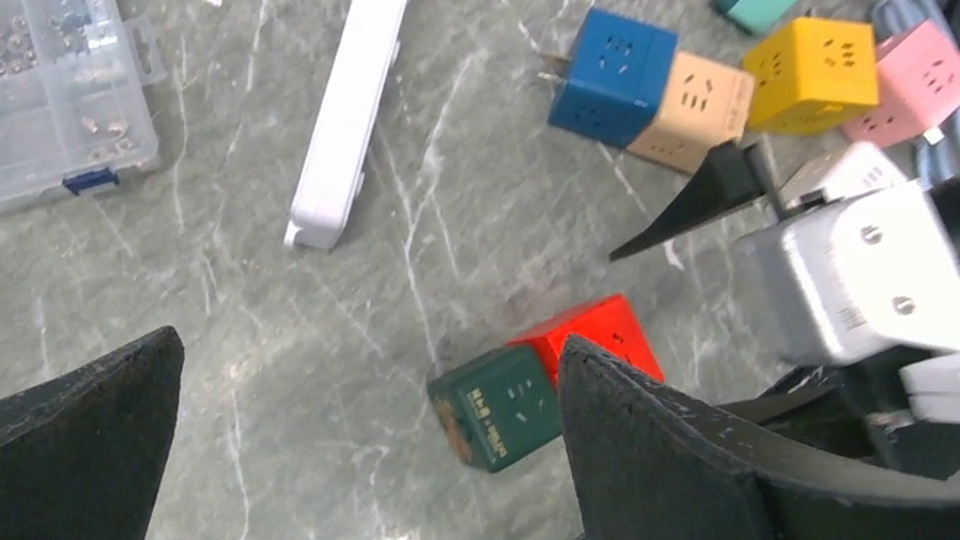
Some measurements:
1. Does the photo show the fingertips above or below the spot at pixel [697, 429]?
above
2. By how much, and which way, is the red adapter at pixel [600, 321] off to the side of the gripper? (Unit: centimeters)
12.4 cm right
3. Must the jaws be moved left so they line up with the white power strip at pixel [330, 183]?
yes
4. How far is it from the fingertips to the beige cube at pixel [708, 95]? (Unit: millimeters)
349 mm
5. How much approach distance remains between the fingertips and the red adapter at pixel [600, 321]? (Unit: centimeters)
12.9 cm
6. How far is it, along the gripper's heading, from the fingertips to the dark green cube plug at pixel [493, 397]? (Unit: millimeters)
88 mm
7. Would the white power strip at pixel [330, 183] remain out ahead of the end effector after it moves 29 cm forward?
no
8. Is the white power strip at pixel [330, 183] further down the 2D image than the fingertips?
no
